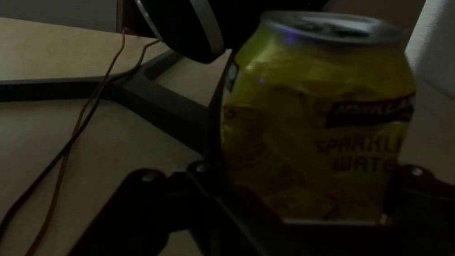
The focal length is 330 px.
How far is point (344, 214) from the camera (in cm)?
13.1
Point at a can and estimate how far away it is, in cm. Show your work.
Position in the image: (319, 95)
Edges: (222, 108), (407, 126)
Span in the image = √((407 − 222)² + (126 − 108)²) = 186 px
Physical span ≈ 6.6 cm
Distance from the camera = focal length × physical span / span in the image = 330 × 6.6 / 186 = 11.7 cm
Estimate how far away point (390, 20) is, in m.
0.64
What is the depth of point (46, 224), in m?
0.22
